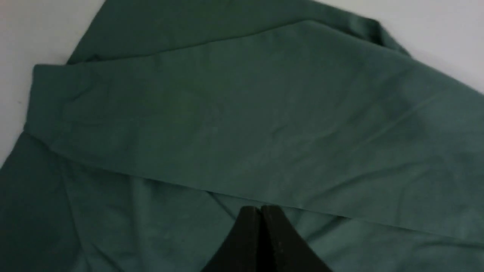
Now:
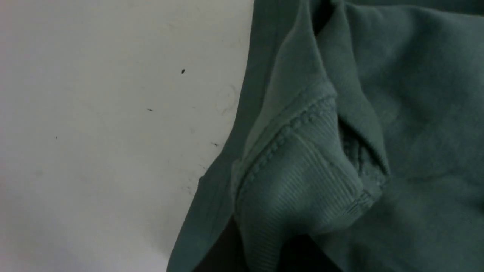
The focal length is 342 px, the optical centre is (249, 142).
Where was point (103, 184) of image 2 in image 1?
out of view
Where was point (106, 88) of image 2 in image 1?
out of view
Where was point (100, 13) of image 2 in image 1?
out of view
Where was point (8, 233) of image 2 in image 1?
out of view
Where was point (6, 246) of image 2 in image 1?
out of view
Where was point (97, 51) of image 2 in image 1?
out of view
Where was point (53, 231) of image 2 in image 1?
out of view
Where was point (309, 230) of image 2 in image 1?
on the gripper
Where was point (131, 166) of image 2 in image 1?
out of view
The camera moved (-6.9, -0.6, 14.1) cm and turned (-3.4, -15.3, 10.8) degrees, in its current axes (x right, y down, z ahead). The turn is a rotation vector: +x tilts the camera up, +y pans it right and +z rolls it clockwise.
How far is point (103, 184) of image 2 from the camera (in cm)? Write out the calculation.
Same point in image 1: out of view, so can't triangulate
Depth by eye ≈ 36.7 cm
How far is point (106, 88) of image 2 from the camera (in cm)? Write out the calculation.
Same point in image 1: out of view, so can't triangulate
Depth by eye ≈ 39.1 cm
